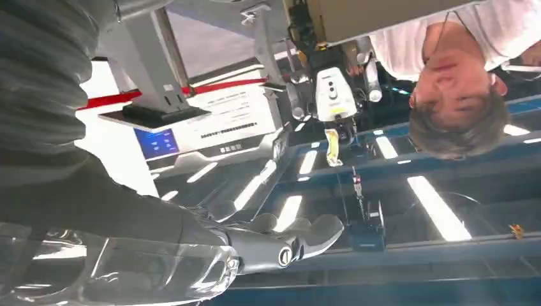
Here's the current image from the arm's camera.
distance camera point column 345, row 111 about 2069mm
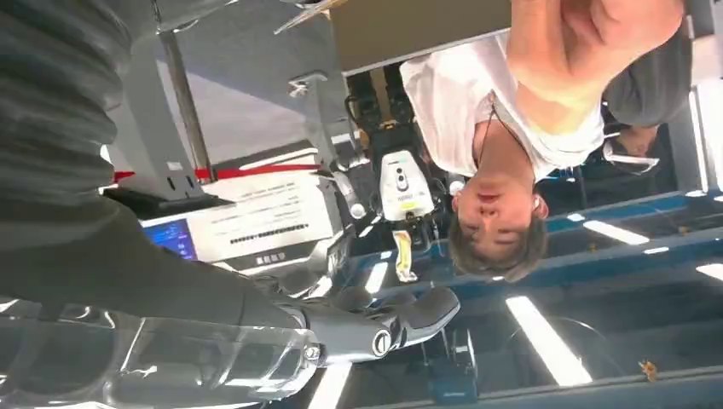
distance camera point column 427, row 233 about 2257mm
